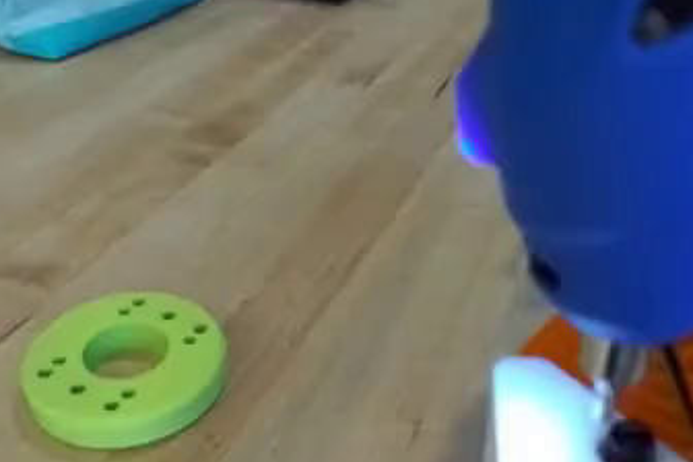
Question: Let's figure out how wide the green disc is. Reply in plain English.
Answer: Approximately 8.7 cm.

